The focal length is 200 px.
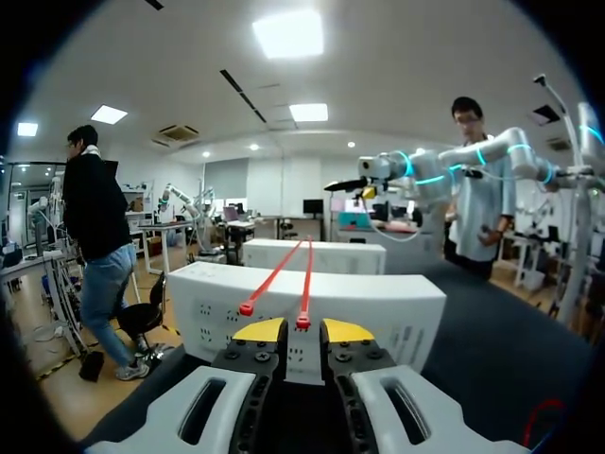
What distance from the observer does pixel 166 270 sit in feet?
7.758

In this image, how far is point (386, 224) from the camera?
2038 millimetres

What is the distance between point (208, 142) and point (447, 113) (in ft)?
15.942

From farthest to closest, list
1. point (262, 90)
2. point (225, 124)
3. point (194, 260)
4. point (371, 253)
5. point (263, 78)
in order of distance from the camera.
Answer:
point (225, 124)
point (194, 260)
point (262, 90)
point (263, 78)
point (371, 253)

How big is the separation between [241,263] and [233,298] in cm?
295.0

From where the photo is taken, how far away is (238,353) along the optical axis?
69 millimetres

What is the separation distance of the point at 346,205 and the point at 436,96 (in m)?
3.322

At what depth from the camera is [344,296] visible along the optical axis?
15.3 cm

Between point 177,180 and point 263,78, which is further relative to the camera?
point 177,180

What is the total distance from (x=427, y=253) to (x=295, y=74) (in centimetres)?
241.6

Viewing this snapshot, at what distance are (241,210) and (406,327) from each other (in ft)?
18.998

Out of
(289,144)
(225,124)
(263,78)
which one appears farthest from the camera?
(289,144)

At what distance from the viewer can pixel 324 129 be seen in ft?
12.037

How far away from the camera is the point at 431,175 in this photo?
52.9 cm

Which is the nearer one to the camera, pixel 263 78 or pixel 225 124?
pixel 263 78

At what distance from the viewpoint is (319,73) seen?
1.864m

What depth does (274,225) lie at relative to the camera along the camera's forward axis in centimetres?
524.4

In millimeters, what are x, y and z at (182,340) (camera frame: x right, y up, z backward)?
(-149, -128, -183)

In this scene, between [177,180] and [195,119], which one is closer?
[195,119]

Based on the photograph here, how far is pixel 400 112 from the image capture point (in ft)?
8.618

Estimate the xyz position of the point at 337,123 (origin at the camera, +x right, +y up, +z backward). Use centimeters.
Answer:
(59.3, 209.7, -337.1)

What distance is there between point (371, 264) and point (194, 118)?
3791mm

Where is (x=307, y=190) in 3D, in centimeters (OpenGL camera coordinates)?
(2.6, 114.8, -525.7)
